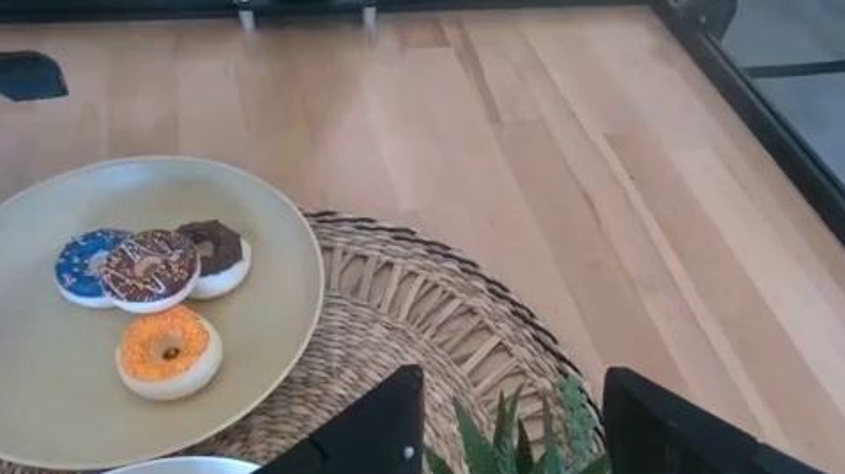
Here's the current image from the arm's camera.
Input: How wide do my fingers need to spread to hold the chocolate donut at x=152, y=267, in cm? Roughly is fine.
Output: 5 cm
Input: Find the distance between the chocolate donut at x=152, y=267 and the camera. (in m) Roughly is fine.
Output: 0.30 m
